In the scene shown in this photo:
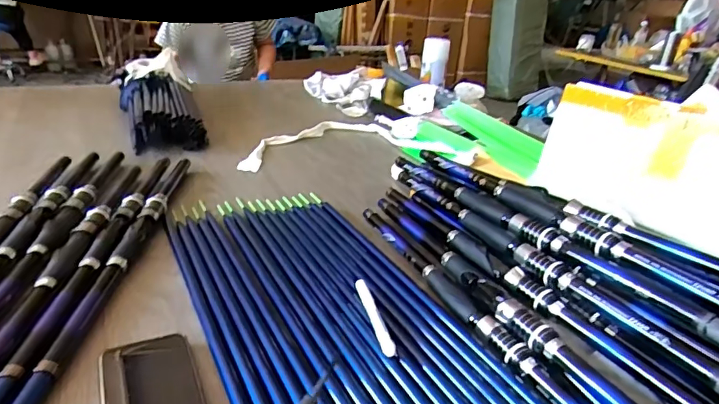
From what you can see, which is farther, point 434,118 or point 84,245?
point 434,118

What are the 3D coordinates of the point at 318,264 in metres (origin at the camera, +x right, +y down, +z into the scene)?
(-0.051, 0.078, 0.635)

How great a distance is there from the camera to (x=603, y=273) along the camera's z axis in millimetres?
500

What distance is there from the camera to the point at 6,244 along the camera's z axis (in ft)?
1.974

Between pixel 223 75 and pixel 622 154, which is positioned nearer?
pixel 622 154

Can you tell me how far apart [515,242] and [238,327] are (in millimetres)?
321

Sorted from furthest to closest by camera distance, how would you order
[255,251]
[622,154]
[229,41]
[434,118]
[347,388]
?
[229,41] > [434,118] > [622,154] > [255,251] > [347,388]

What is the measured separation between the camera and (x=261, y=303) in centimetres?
55.5

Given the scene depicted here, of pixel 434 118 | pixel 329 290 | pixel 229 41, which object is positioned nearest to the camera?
pixel 329 290

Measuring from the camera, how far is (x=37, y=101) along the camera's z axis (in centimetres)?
123.2

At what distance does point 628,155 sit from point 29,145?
1026 millimetres

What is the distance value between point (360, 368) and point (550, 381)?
17.4 centimetres

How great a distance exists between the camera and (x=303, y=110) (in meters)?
1.331

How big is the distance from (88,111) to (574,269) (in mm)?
1101

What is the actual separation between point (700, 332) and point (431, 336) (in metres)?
0.232

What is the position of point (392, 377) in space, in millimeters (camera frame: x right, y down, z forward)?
(30, 160, 461)

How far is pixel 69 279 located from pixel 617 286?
0.568m

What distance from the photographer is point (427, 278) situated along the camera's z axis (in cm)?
61.5

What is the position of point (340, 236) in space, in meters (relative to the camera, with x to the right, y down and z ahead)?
(-0.026, 0.047, 0.696)

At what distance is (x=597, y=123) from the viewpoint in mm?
758

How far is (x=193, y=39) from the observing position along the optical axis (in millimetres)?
1918

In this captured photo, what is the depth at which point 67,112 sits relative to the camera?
3.784 ft

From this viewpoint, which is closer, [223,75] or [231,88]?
[231,88]
